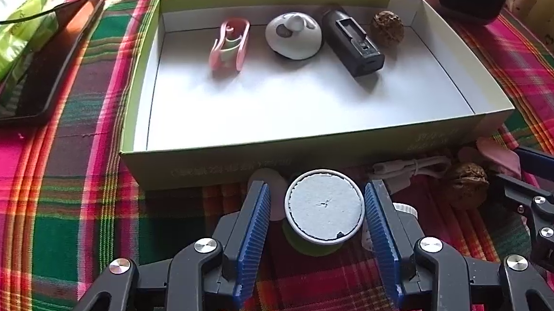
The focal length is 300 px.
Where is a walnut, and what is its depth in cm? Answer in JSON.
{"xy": [387, 30], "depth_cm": 23.5}
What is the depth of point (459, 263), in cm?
6.8
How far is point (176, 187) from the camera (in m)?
0.136
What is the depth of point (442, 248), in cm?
7.5
